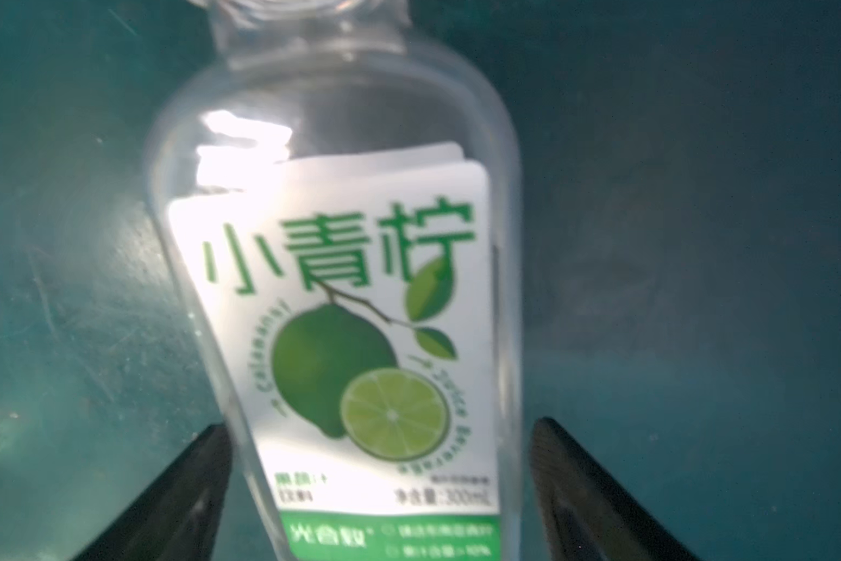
**Question:** Horizontal and vertical move so the jaws point at the green label near (439, 542)?
**Answer:** Right: 1.7 cm and down: 1.5 cm

**Question:** To center the lime bottle near (337, 234) on the gripper's axis, what sideways and vertical motion is required?
1) left: 0.5 cm and down: 5.8 cm 2) left: 0.5 cm and up: 5.8 cm
**Answer:** 2

